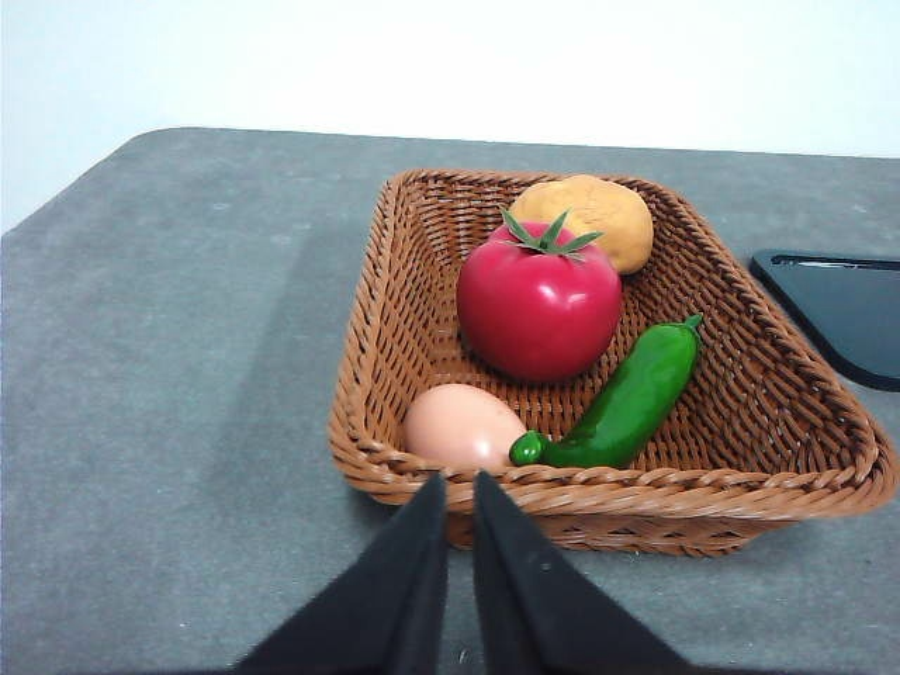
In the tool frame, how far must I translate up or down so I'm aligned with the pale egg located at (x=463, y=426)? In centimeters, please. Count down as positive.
+4.5
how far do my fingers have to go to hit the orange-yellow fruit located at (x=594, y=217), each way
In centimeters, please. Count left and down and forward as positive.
[-7.8, -0.6, +27.5]
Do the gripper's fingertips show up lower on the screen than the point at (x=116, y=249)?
Yes
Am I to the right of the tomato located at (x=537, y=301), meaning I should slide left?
No
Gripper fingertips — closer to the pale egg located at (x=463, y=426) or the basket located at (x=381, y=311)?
pale egg
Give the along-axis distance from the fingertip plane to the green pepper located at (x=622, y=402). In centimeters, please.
14.6
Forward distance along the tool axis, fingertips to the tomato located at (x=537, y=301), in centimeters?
17.3
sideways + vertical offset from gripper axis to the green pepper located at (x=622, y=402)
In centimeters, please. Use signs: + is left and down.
[-6.9, +5.3]
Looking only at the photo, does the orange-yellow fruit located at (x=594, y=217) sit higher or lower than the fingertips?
Higher
